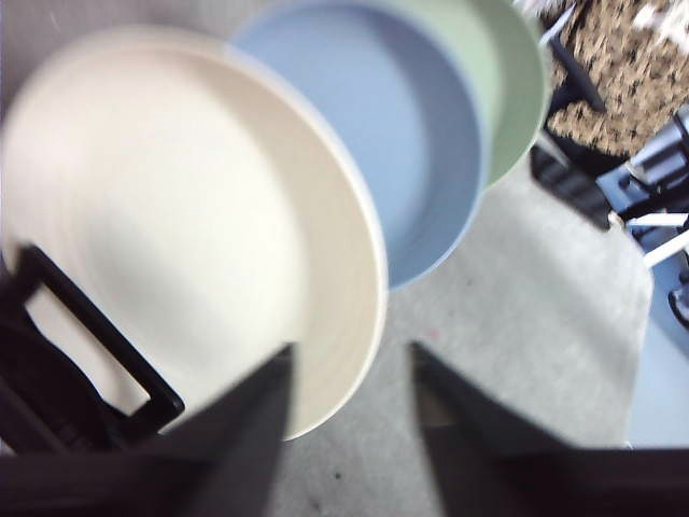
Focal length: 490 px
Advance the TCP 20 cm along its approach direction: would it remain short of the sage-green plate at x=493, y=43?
Yes
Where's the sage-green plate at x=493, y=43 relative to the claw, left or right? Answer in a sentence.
The lateral correction needed for the sage-green plate at x=493, y=43 is to the right.
